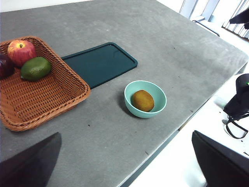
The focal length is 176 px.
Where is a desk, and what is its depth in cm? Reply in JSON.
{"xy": [163, 47], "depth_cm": 78.7}
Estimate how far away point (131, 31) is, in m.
0.817
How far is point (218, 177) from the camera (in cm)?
9.2
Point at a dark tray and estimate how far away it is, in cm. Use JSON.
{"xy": [99, 62], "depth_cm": 61.5}
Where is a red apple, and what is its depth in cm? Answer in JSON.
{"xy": [21, 52], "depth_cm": 46.5}
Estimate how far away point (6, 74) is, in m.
0.462
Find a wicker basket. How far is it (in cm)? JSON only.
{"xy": [47, 101], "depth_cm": 45.5}
